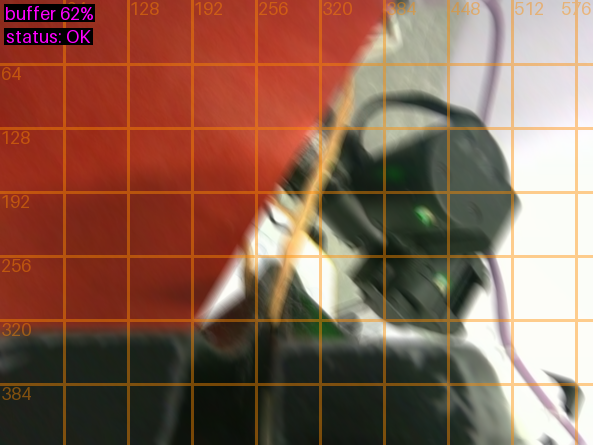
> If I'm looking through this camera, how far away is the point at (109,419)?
3.0 centimetres
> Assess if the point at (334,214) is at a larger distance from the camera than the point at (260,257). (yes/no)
no
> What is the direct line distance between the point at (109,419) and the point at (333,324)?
6.1 centimetres
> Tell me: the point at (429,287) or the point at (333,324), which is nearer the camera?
the point at (333,324)
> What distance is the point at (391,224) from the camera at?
21.8 centimetres
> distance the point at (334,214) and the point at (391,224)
4.2 centimetres
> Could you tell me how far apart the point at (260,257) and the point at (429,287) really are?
22.4 centimetres
